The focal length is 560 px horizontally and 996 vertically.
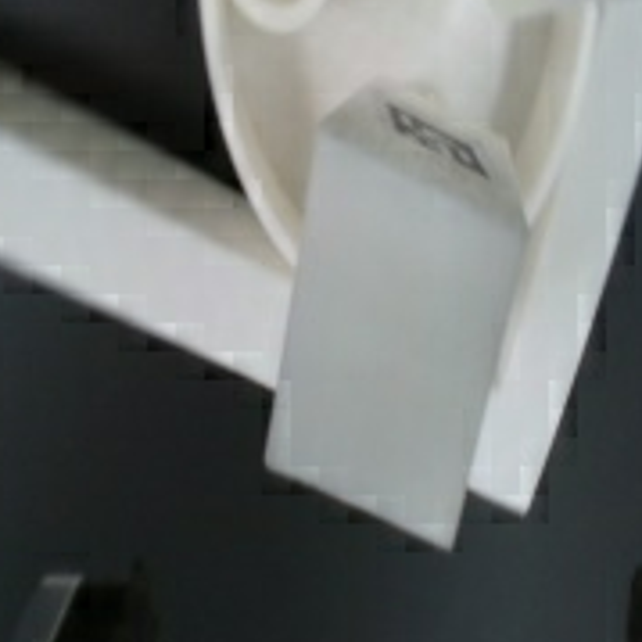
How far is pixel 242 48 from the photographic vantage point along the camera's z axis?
159 millimetres

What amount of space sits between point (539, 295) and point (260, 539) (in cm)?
11.4

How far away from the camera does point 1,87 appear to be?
0.167 metres

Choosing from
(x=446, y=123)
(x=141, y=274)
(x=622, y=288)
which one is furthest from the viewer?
(x=622, y=288)

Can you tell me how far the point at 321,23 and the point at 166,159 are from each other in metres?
0.055

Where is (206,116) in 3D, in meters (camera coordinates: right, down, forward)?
(-0.036, -0.036, 0.180)

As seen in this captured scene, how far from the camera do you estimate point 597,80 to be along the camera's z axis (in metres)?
0.148

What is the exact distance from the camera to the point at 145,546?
0.216 meters

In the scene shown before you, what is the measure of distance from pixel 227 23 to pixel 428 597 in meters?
0.144

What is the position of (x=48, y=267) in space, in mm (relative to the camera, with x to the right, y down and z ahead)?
(-74, -8, 159)

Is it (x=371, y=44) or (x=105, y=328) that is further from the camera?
(x=105, y=328)

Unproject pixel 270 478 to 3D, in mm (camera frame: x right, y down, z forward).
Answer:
(-18, 33, 210)

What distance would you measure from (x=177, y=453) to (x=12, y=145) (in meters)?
0.082

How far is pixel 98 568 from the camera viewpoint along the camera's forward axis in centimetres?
21.8

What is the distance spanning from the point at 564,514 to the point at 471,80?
10.6 centimetres

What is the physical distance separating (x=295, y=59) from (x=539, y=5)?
2.85 inches

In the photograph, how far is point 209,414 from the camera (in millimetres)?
204

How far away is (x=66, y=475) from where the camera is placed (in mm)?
209

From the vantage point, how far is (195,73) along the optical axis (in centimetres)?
17.7

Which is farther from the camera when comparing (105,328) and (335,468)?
(105,328)

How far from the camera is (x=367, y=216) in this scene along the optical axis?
0.290ft

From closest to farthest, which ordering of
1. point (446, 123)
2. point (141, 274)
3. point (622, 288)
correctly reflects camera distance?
point (446, 123)
point (141, 274)
point (622, 288)
